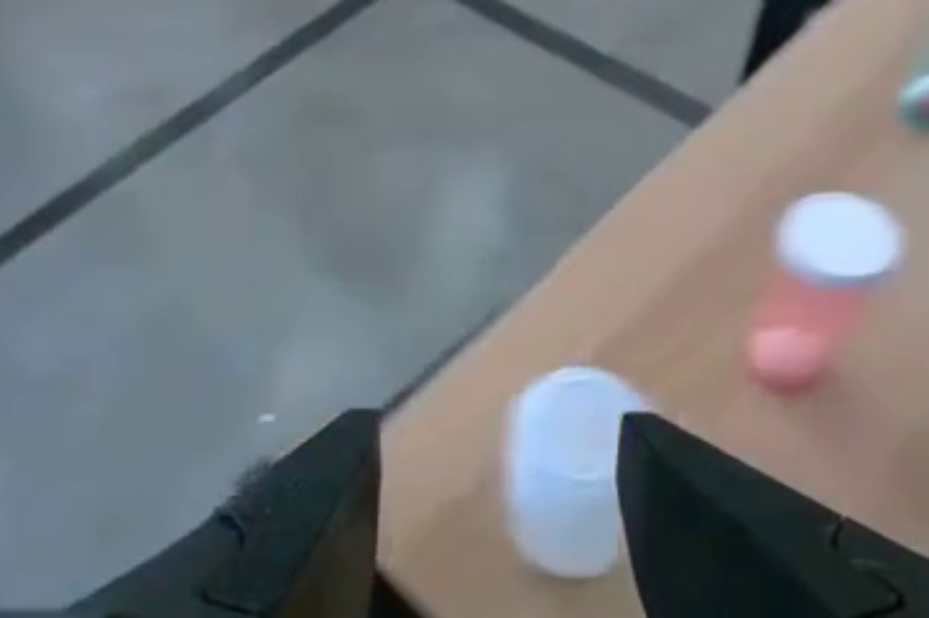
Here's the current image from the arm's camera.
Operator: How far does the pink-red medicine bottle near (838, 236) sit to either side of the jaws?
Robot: 3.4 in right
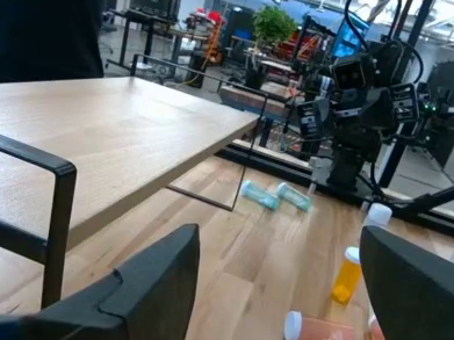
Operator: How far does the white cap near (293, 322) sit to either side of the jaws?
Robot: 1.0 in right
